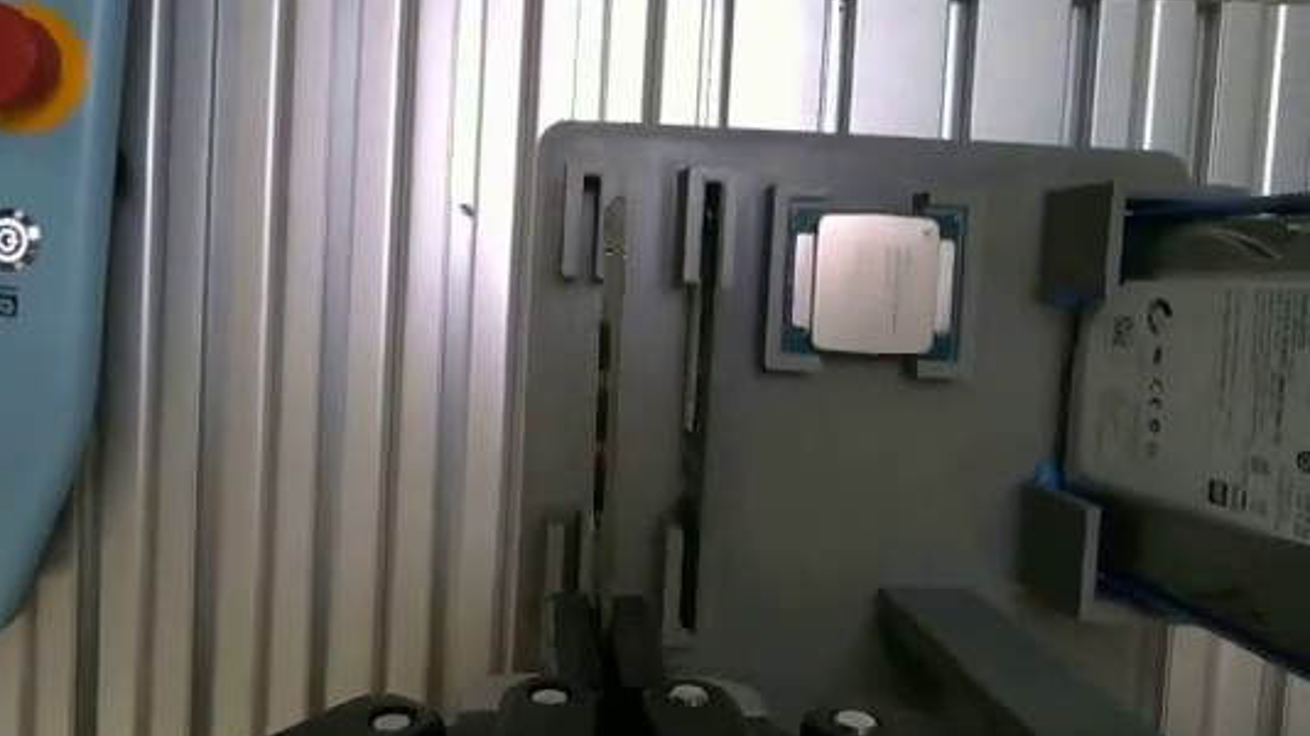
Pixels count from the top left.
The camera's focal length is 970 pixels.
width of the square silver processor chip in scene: 1.5 inches.
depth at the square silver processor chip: 11.5 inches.
